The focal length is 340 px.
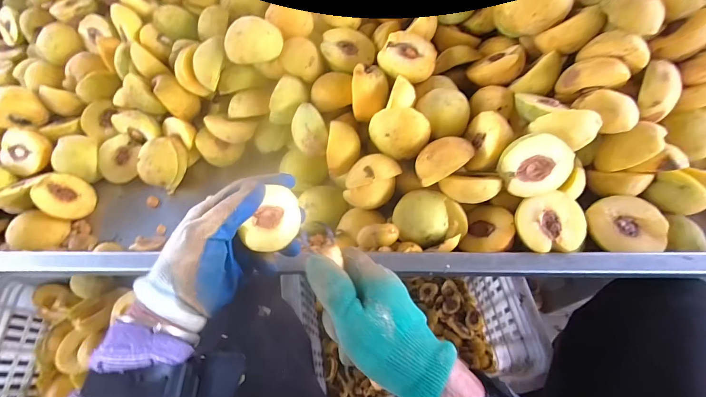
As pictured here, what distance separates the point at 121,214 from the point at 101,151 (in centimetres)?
9.5

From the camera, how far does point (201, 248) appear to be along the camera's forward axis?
0.838 feet

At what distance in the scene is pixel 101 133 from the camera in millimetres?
517

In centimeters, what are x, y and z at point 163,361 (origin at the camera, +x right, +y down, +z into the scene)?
(-13.5, 11.6, 24.6)

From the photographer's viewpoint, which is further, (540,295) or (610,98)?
(540,295)

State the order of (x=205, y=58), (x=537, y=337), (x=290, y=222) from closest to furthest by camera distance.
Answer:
(x=290, y=222) → (x=205, y=58) → (x=537, y=337)

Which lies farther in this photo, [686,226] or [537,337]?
[537,337]

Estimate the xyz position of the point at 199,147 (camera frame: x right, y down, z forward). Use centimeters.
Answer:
(-20.7, -6.9, 46.3)

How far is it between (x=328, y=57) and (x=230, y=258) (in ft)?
0.903

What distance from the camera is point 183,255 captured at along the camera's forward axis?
256 mm

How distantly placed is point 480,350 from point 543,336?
0.198m

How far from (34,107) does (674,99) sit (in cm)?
84.6

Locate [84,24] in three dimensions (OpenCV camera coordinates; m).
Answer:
(-0.442, -0.287, 0.568)

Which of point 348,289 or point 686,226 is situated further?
point 686,226

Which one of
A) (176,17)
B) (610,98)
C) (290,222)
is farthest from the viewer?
(176,17)

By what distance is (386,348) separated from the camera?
0.220 meters

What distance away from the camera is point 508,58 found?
16.08 inches

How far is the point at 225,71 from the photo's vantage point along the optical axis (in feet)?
1.495

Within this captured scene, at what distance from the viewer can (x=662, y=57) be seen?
0.381 metres

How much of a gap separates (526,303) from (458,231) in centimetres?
21.2

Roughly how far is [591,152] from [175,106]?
1.758 ft

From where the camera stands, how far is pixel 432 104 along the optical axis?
38.3cm

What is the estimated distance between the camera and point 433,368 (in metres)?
0.218
